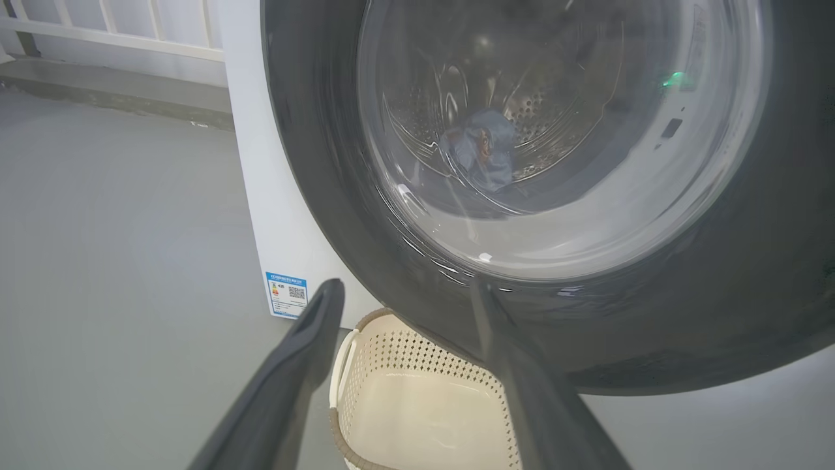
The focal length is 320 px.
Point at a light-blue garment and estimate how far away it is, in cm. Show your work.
Position in the image: (491, 173)
Edges: (464, 170), (513, 125)
Size in the image = √((513 - 464)² + (170 - 125)²) = 67 px
Physical size ≈ 8.5 cm
Distance = focal length × physical size / size in the image = 320 × 8.5 / 67 = 40.6 cm
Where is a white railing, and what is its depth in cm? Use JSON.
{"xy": [132, 43], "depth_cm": 96.2}
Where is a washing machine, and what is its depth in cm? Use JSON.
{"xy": [523, 180], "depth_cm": 42.1}
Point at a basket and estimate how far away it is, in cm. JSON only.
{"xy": [419, 407], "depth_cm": 50.4}
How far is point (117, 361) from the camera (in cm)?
47.1
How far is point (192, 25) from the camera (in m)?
0.92
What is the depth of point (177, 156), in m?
0.89
